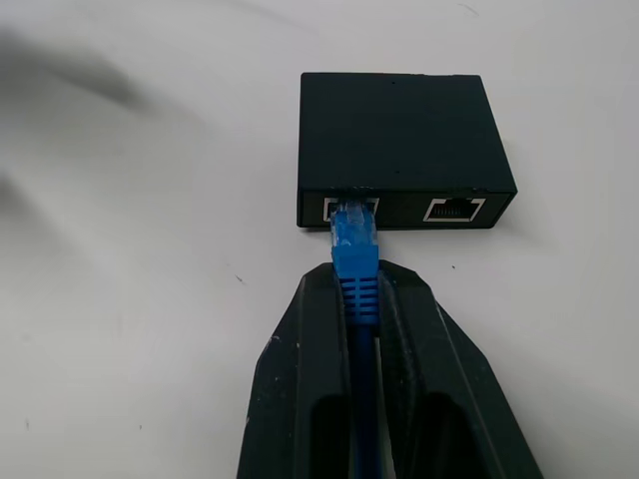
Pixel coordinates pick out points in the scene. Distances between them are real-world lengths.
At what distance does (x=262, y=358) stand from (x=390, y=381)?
2.4cm

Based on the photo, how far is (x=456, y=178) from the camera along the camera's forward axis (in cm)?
9.9

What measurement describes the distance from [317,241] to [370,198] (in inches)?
0.90

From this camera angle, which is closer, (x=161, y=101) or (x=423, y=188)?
(x=423, y=188)

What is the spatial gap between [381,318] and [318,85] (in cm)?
7.1

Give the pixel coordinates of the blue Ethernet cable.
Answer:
[353,262]

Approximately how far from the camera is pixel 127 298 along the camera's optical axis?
0.103 m

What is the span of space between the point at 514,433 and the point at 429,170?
0.064 meters

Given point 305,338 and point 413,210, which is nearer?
point 305,338

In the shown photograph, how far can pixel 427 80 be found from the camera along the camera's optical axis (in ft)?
0.378

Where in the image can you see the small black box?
[400,131]

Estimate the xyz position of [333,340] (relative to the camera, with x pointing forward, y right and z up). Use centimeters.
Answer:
(6.5, 0.3, -1.7)

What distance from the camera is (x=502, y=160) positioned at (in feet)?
0.334

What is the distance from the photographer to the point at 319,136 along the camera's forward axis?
4.17 inches

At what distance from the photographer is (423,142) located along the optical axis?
0.104 m

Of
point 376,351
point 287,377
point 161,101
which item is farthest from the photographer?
point 161,101

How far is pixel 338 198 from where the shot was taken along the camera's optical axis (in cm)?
9.8

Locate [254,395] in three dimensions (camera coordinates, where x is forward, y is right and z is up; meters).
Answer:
(0.062, -0.009, -0.025)

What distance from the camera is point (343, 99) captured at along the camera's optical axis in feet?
0.366
